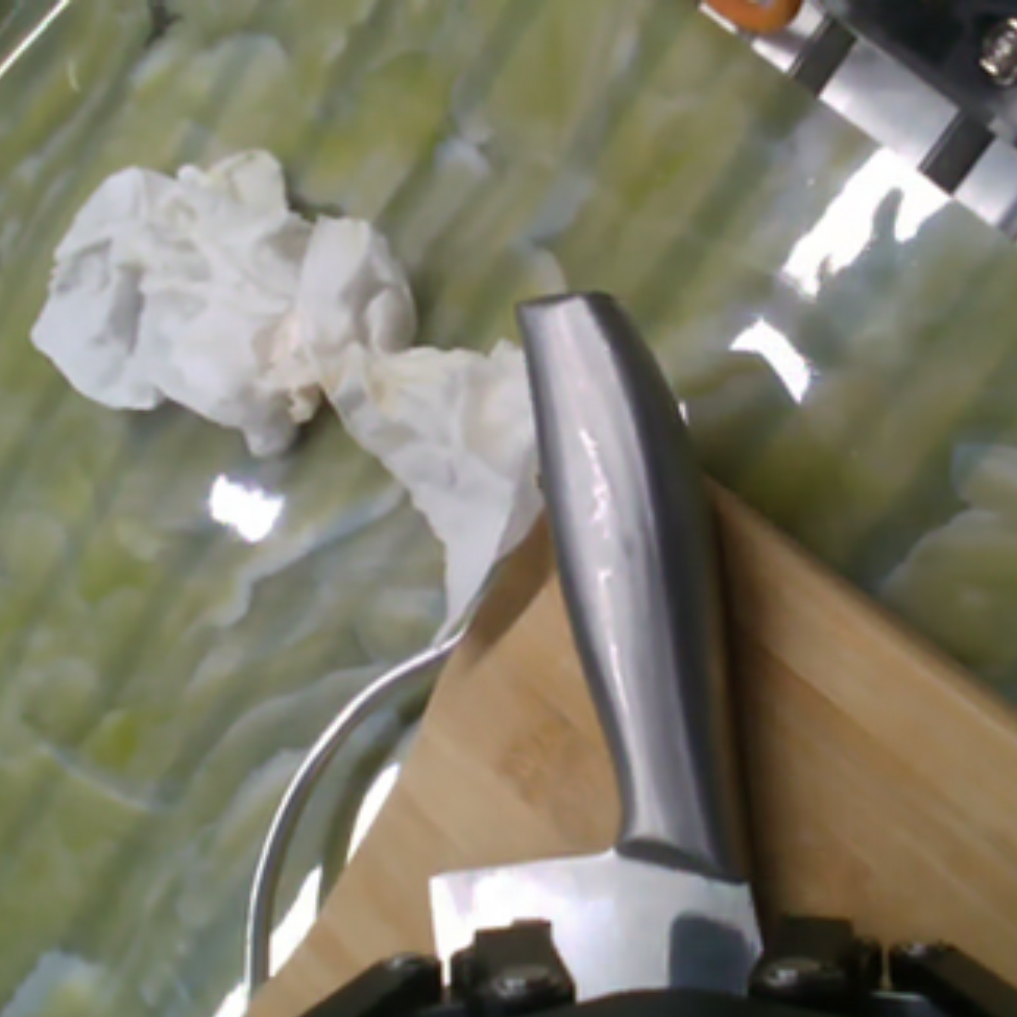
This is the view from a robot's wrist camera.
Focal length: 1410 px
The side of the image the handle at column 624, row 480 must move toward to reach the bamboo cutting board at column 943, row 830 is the right.
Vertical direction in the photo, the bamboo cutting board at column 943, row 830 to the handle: up.
